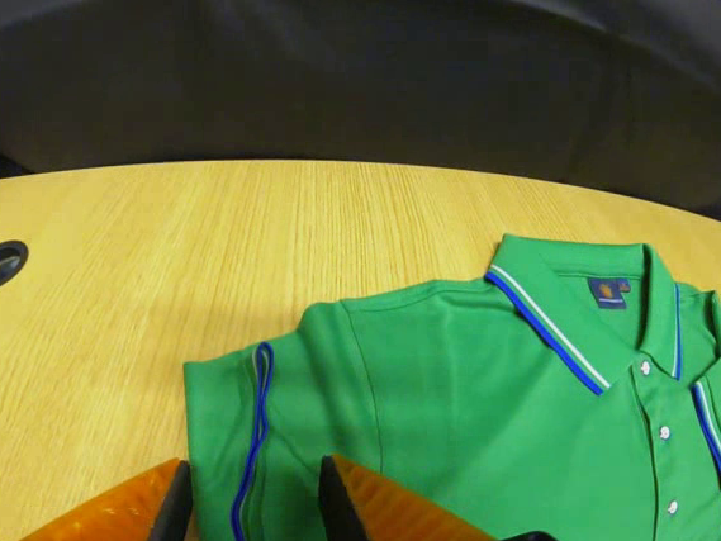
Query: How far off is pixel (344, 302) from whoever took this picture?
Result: 20.6 centimetres
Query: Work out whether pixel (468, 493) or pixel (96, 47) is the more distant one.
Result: Pixel (96, 47)
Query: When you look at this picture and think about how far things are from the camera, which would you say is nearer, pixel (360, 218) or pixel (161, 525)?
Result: Pixel (161, 525)
